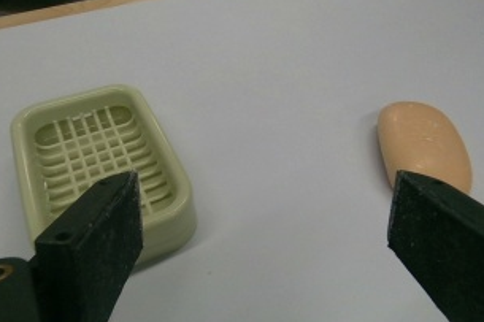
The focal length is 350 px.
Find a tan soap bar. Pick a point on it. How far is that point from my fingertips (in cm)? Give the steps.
Where the fingertips would meet: at (259, 194), depth ≈ 11.4 cm
Tan soap bar: at (422, 146), depth ≈ 22.8 cm
Ahead = object depth − fingertip depth = 22.8 − 11.4 = 11.4 cm
Right of the fingertips ≈ 11.9 cm
Down from the fingertips ≈ -2.4 cm
Distance = √(ahead² + right² + down²) = √(11.4² + 11.9² + (-2.4)²) = 16.7 cm
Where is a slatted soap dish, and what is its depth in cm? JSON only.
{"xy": [88, 135], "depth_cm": 23.2}
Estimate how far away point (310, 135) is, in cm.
26.4
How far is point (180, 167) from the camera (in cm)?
19.8
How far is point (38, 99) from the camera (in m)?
0.279
